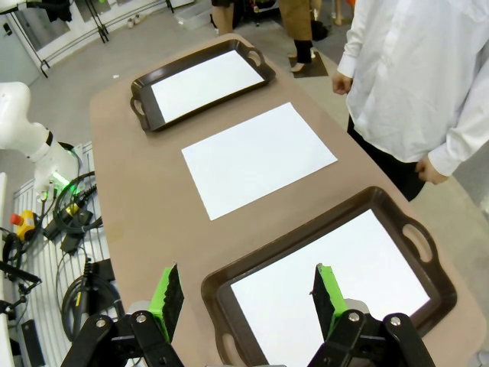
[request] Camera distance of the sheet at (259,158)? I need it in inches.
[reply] Roughly 23.6 inches
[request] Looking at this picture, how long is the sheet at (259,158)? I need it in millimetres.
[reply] Roughly 292 millimetres
